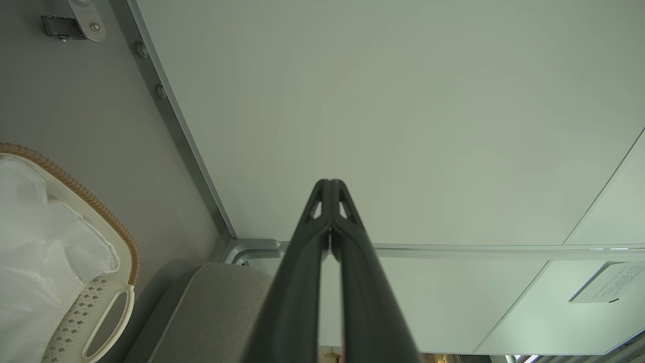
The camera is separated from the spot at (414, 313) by 104.4 centimeters.
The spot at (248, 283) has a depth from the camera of 61.1 centimeters.
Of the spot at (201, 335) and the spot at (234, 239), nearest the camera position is the spot at (201, 335).
